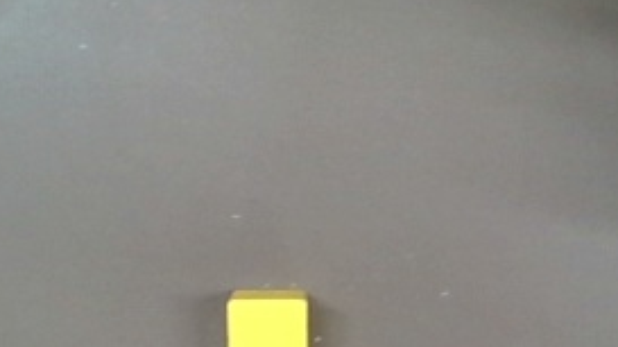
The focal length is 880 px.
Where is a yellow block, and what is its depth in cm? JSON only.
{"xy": [268, 320], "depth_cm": 55.3}
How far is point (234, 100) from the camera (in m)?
0.58
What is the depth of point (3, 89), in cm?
58.2
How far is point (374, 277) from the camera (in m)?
0.60
